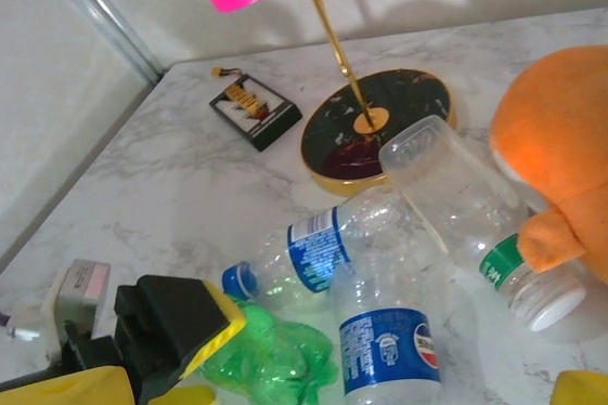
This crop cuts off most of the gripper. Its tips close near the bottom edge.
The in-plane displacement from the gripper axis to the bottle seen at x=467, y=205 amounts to 82 mm right and 32 mm down.
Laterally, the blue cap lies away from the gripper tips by 81 mm left.
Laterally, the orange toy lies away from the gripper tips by 136 mm right.
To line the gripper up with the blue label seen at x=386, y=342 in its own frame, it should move 24 mm right and 84 mm down.
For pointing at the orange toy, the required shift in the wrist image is up.
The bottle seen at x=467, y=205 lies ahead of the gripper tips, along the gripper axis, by 192 mm.
